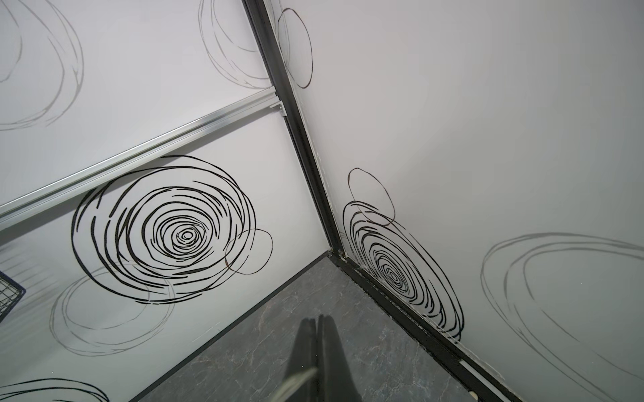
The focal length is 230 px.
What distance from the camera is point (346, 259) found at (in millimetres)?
662

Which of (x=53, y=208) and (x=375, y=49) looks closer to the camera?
(x=375, y=49)

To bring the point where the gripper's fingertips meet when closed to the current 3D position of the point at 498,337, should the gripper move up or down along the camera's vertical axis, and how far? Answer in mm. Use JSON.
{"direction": "down", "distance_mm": 124}

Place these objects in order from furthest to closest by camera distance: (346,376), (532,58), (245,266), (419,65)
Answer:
(245,266) > (419,65) > (532,58) > (346,376)

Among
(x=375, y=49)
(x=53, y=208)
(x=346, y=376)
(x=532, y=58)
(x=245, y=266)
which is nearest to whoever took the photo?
(x=346, y=376)

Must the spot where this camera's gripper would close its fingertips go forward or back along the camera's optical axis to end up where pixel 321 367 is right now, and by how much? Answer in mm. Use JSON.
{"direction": "back", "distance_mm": 26}

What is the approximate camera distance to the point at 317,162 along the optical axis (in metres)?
0.545

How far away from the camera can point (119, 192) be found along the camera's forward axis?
1.350 ft

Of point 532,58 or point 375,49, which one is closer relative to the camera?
point 532,58

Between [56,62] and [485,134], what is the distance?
56.2 cm

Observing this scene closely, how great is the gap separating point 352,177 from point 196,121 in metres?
0.311

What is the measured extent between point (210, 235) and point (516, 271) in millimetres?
526

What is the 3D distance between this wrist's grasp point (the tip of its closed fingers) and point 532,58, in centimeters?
20.9

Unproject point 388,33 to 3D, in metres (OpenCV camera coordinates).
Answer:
(0.075, -0.159, 0.230)

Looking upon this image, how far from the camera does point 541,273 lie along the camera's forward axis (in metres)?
0.215

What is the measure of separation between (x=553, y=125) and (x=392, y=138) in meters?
0.156

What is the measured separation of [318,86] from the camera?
1.270ft

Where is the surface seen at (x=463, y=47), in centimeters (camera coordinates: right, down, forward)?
(11.9, -11.5, 18.1)

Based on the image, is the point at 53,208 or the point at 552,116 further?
the point at 53,208

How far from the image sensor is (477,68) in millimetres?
180

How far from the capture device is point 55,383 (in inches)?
17.60

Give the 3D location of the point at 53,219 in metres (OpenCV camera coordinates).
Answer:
(-0.443, 0.031, 0.380)

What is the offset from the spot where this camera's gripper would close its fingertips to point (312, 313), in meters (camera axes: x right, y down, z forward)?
(-0.008, 0.187, 0.412)

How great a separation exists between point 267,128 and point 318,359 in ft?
1.574

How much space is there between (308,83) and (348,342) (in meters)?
0.459

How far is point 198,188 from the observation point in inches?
18.54

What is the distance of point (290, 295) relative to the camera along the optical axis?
1.867 ft
